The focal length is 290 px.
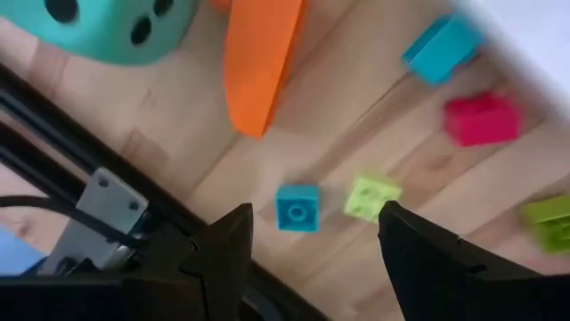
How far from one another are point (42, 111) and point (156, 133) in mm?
98

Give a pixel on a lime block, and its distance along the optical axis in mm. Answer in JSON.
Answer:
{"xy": [372, 196], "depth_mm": 209}

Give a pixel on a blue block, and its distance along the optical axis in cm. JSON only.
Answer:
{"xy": [296, 207], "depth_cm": 22.3}

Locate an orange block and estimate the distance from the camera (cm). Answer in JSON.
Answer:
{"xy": [258, 63], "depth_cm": 17.3}

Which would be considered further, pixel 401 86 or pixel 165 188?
pixel 165 188

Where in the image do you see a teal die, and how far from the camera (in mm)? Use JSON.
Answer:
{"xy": [107, 27], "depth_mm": 131}

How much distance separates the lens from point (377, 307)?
28.0 cm

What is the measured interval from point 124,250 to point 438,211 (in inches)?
9.71

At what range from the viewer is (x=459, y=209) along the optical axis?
0.730ft

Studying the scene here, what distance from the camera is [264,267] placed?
285mm

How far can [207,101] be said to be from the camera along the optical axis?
0.223m

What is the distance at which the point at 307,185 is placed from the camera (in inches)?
9.26

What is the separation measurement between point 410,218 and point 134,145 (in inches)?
9.44

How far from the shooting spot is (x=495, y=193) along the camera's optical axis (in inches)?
8.36

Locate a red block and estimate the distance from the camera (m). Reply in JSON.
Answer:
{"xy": [483, 118], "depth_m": 0.164}

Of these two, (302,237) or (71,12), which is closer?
(71,12)

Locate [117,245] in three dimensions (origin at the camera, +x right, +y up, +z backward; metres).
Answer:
(-0.148, -0.072, -0.248)

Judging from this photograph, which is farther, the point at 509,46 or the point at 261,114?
the point at 261,114

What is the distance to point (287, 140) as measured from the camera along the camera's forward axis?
0.737 ft

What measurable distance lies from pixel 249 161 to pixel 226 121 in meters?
0.037

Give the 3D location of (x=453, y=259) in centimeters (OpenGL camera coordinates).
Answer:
(3.7, -2.1, -6.3)

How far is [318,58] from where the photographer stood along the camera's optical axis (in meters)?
0.195
